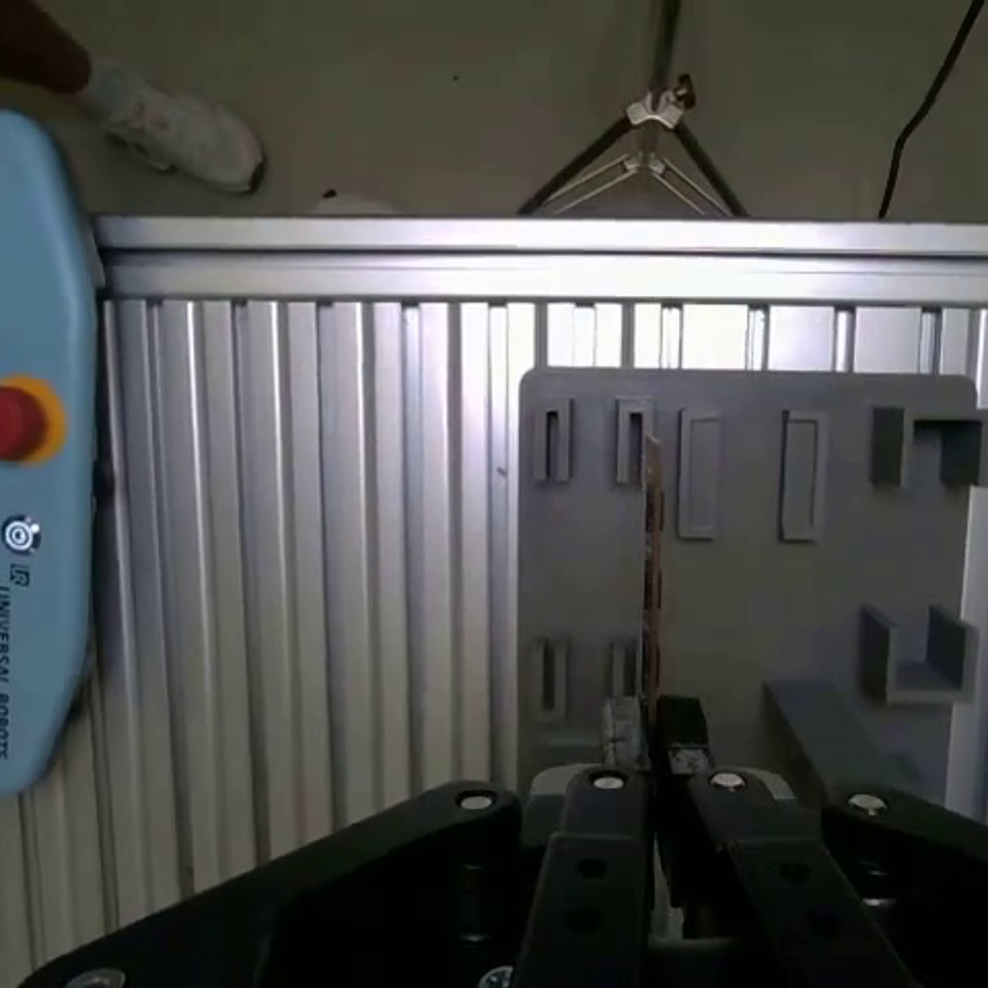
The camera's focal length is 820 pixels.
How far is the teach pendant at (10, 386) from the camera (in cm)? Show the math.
Physical span ~ 29.0 cm
Edge pixels: (10, 114), (10, 793)
Span in pixels = 793 - 114 = 679 px
Distance from the camera = focal length * physical span / span in pixels = 820 * 29.0 / 679 = 35.0 cm
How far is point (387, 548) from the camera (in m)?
0.384
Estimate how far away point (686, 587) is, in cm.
37.7
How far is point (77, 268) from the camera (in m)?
0.331
